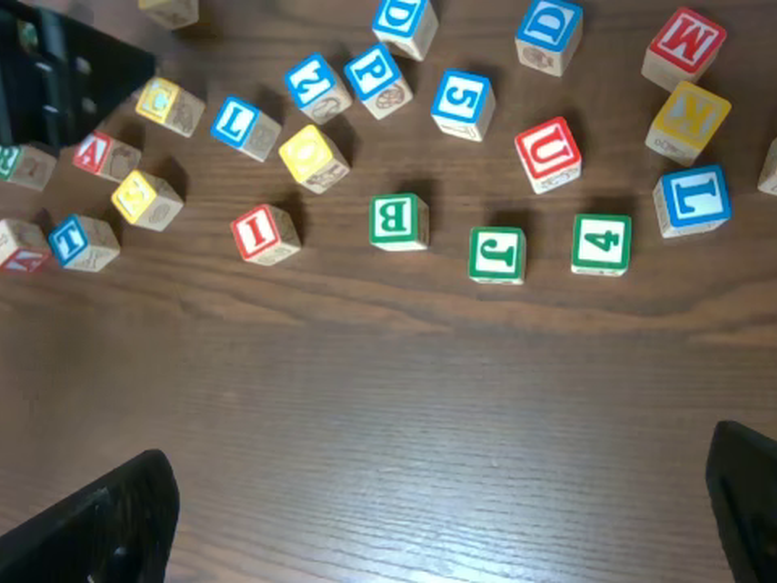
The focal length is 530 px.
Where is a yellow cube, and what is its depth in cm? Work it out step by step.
Location: (695, 110)
Edge pixels: (662, 107), (711, 139)
Apparent span = √((711 − 662)² + (139 − 107)²) = 59 px
True span ≈ 3.1 cm
Distance from the camera = focal length × true span / apparent span = 530 × 3.1 / 59 = 27.8 cm
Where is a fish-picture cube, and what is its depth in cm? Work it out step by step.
Location: (692, 195)
Edge pixels: (685, 170), (699, 232)
Apparent span = √((699 − 685)² + (232 − 170)²) = 64 px
True span ≈ 3.4 cm
Distance from the camera = focal length × true span / apparent span = 530 × 3.4 / 64 = 28.2 cm
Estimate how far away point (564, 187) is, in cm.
32.7
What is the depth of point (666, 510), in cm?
29.6
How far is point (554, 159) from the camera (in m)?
0.300
